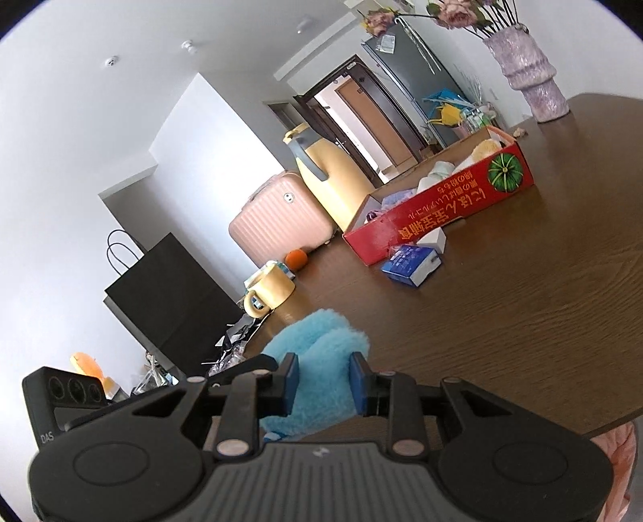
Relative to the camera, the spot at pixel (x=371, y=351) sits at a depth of 0.33 m.
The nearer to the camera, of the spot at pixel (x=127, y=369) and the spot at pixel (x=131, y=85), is the spot at pixel (x=131, y=85).
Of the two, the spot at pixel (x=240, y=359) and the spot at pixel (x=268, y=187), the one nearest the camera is the spot at pixel (x=240, y=359).
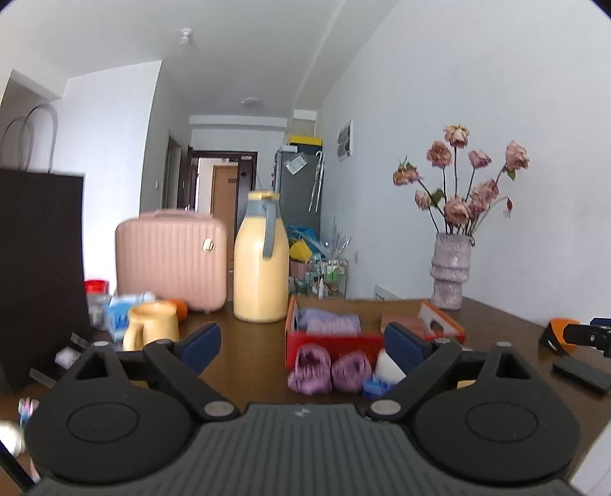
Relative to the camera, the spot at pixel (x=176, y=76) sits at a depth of 2.69 m.
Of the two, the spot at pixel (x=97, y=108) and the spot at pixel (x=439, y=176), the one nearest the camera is the spot at pixel (x=439, y=176).
